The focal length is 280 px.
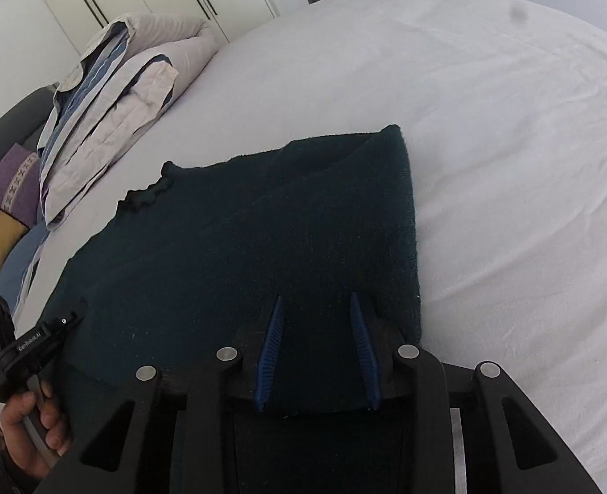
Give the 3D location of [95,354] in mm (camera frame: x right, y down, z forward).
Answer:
(-190, 101, 186)

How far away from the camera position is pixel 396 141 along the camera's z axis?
152 mm

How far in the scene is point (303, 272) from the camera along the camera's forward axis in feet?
0.452

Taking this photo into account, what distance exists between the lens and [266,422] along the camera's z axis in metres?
0.103

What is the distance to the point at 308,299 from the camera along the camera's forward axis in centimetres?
12.9

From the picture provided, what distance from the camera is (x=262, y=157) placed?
0.215 m

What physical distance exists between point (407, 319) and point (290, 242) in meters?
0.075

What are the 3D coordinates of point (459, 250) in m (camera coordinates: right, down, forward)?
(0.071, 0.002, 0.113)

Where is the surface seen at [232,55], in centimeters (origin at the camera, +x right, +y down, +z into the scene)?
(-21.2, -54.4, 64.5)

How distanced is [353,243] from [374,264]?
0.051ft

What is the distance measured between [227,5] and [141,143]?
167.5 centimetres

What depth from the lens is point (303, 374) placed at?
11.0 centimetres

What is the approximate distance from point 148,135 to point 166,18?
51.7 cm

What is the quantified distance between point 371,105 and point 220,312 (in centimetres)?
19.4

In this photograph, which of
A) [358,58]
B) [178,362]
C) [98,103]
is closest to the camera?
[178,362]

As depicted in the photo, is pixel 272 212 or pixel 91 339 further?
pixel 91 339

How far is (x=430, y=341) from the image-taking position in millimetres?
100

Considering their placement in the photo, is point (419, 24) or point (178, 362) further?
point (419, 24)

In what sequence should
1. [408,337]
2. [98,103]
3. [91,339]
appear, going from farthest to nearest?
[98,103]
[91,339]
[408,337]

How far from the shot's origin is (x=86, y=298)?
242mm

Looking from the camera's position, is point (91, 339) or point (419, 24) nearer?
point (91, 339)

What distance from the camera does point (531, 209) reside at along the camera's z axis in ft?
0.334

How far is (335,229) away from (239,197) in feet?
0.306
